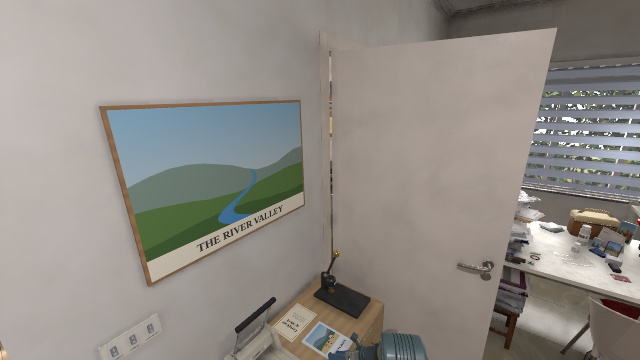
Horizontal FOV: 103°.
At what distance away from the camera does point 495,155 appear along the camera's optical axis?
1.25 metres

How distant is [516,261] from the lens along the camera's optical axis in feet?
6.22

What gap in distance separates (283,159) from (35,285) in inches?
35.73

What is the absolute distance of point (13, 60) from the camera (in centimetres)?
56.5

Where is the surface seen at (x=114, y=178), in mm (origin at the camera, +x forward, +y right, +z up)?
(747, -595, 4)

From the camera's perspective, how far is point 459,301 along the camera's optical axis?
5.041 ft

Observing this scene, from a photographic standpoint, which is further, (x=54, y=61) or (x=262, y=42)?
(x=262, y=42)

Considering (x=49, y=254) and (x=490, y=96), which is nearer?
(x=49, y=254)

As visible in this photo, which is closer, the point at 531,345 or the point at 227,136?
the point at 227,136

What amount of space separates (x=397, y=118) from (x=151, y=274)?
129.7cm

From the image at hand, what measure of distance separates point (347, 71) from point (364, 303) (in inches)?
51.90

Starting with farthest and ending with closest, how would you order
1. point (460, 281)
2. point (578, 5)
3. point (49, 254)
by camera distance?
1. point (578, 5)
2. point (460, 281)
3. point (49, 254)

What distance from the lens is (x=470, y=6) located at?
10.243ft

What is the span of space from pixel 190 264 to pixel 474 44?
4.981 feet

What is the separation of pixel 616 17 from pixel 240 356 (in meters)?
4.32

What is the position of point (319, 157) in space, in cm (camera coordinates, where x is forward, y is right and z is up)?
(154.9, -0.3, 13.5)

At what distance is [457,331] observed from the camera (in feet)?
5.24

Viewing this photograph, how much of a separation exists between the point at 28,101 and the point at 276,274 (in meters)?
1.15

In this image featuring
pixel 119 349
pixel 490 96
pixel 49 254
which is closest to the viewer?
pixel 49 254

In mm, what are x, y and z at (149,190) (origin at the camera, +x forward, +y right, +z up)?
(815, -539, -33)

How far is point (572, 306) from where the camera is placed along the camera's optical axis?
2.46 m

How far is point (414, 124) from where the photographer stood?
1.37 metres

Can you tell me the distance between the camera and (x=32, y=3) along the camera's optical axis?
1.881 ft
